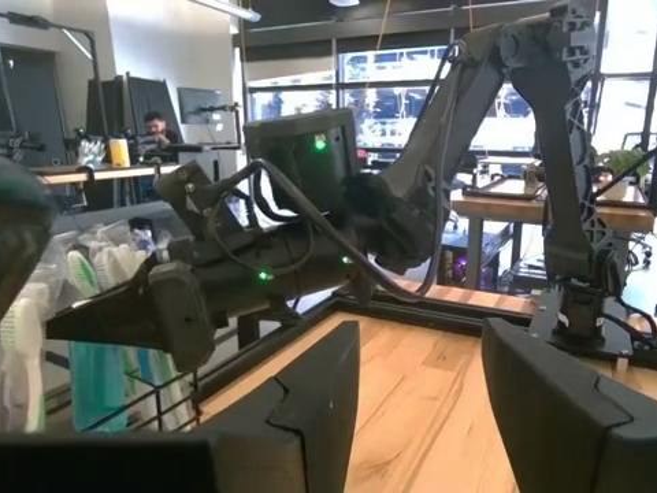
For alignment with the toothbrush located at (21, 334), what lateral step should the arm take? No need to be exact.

left 22 cm

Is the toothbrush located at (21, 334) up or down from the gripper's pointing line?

down

